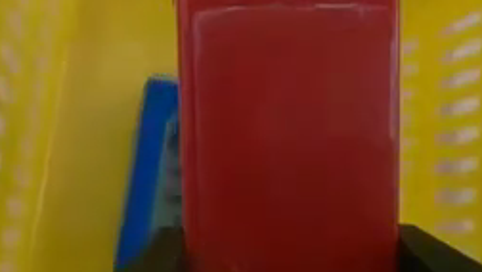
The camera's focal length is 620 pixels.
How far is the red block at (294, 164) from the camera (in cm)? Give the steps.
Actual size ~ 3.3 cm
Edge pixels: (182, 164), (396, 164)
Apparent size = 396 - 182 = 214 px
Depth = focal length * actual size / apparent size = 620 * 3.3 / 214 = 9.6 cm
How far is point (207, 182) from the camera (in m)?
0.093
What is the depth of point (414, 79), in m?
0.170
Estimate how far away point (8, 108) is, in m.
0.126
